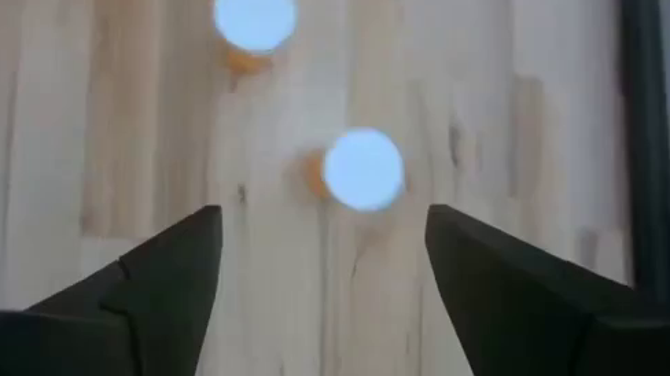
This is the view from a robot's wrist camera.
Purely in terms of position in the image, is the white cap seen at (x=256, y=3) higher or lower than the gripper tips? The white cap seen at (x=256, y=3) is higher in the image.
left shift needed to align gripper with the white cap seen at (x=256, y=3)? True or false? true
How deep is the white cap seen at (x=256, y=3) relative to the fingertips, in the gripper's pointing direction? That'd be 6.2 in.
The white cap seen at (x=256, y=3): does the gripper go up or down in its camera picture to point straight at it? The gripper should go up.
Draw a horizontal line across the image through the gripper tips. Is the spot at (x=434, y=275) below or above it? In the image, the spot at (x=434, y=275) is below the gripper tips.
